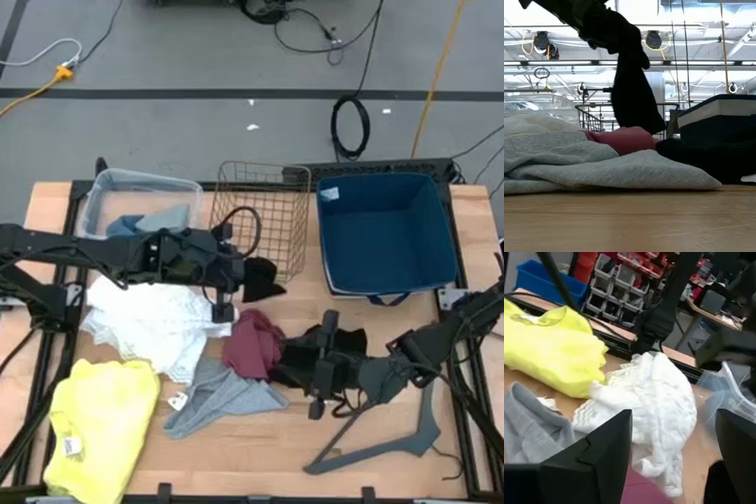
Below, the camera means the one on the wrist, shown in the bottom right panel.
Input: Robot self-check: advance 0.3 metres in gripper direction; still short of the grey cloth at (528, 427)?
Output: no
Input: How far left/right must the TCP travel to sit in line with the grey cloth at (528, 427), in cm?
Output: For the grey cloth at (528, 427): 17.1 centimetres left.
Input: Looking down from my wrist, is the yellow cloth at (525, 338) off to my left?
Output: yes
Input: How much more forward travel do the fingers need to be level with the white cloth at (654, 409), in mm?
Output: Approximately 230 millimetres.
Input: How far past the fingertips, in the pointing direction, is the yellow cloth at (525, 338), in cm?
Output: 30.1 centimetres.
